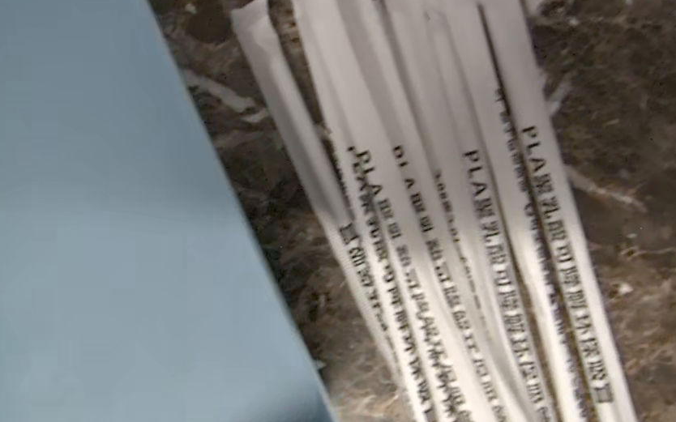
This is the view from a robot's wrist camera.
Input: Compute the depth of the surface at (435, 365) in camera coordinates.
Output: 7.4 inches.
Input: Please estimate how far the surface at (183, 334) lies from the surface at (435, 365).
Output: Just about 3.4 inches.
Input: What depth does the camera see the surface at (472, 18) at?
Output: It's roughly 7.2 inches from the lens.
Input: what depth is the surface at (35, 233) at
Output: Estimated at 7.4 inches.
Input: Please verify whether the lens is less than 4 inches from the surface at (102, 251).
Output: Nope.
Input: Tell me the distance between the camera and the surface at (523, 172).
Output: It's about 7.6 inches away.
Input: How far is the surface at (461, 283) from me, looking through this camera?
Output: Somewhere near 7.4 inches.
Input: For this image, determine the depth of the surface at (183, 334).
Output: Estimated at 7.6 inches.
